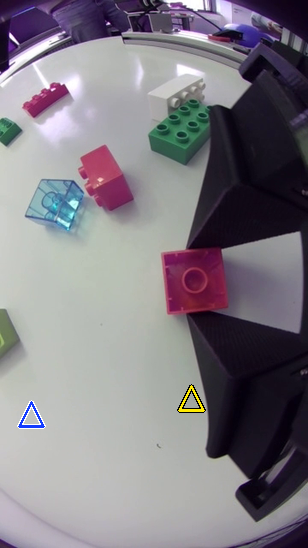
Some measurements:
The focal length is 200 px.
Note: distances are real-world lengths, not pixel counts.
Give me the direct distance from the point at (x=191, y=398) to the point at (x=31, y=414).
5.7 in
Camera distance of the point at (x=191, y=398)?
4.3 in
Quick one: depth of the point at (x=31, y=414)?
5.1 in
